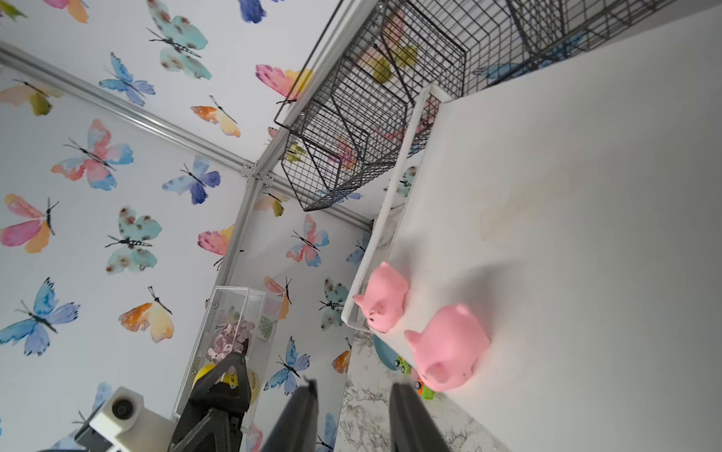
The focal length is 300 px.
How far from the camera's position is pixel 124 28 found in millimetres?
502

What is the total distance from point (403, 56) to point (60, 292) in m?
0.800

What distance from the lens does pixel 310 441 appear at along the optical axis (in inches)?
3.05

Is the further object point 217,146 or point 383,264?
point 217,146

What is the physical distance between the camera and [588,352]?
4.98 inches

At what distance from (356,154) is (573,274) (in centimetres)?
56.9

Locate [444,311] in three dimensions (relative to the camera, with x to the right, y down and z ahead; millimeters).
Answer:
(46, 44, 163)

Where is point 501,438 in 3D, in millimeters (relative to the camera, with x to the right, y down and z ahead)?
(66, 94, 141)

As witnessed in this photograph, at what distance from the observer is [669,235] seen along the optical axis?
0.119 m

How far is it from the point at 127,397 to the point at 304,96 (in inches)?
18.23

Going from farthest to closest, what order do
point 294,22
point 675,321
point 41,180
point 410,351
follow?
point 41,180, point 294,22, point 410,351, point 675,321

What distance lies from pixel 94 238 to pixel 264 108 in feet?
1.555

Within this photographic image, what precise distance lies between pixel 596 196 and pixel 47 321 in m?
0.887

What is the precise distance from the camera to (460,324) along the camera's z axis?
15.5cm

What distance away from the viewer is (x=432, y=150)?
0.261 meters

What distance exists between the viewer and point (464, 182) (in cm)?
21.8

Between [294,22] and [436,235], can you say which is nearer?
[436,235]

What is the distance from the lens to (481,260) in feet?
0.603

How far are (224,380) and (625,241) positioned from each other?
1.194 ft

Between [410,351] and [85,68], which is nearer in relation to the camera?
[410,351]

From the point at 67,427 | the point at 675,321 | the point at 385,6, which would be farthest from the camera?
the point at 67,427

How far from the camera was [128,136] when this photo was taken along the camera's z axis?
2.278ft

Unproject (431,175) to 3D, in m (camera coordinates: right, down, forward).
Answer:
(0.058, -0.039, 0.251)
